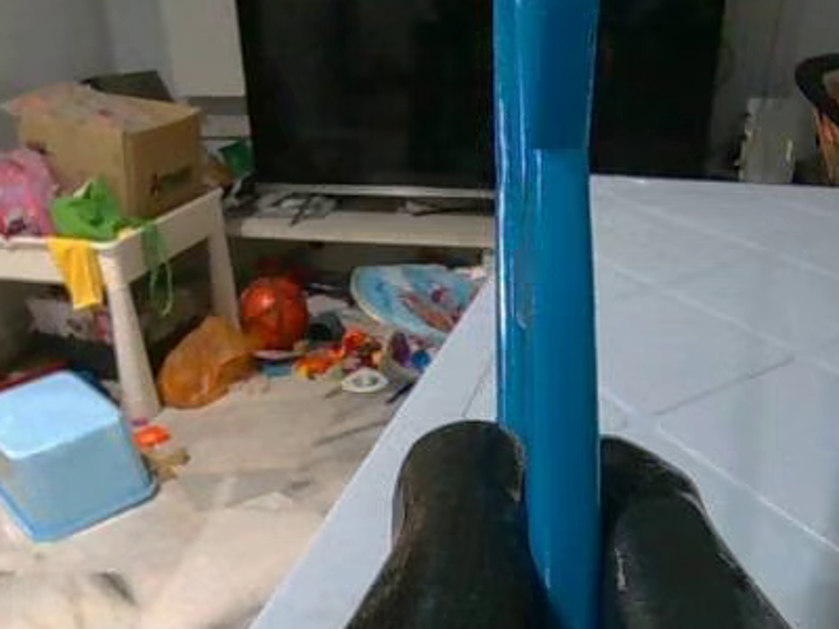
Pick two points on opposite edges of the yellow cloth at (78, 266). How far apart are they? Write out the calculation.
Actual size ≈ 13.1 cm
Edge pixels: (67, 239), (94, 305)
Size in the image = √((94 − 67)² + (305 − 239)²) = 71 px
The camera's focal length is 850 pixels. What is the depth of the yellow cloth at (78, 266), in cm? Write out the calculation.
Depth = focal length × actual size / size in the image = 850 × 13.1 / 71 = 156.8 cm
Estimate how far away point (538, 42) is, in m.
0.085
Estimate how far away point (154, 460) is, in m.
1.616
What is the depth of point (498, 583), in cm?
6.6
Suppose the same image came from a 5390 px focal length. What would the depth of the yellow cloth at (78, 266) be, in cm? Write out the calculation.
Depth = focal length × actual size / size in the image = 5390 × 13.1 / 71 = 994.5 cm
